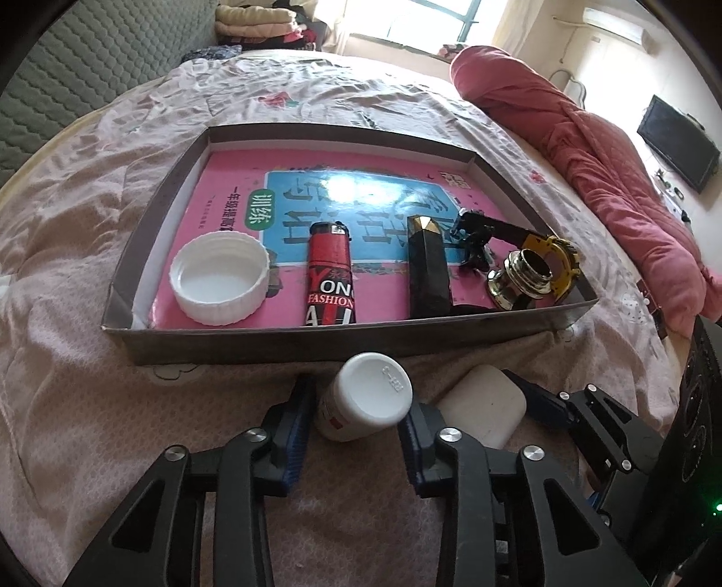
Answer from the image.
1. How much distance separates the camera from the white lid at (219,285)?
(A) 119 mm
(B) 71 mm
A
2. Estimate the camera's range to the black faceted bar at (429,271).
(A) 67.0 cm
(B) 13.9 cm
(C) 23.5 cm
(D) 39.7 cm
B
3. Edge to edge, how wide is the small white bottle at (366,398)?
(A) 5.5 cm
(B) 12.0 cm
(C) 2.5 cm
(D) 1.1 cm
C
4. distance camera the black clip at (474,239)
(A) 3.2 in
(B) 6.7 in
B
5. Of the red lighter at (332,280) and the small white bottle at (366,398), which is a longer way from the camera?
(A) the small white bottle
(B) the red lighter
B
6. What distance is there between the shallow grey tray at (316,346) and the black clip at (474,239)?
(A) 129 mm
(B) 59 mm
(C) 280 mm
A
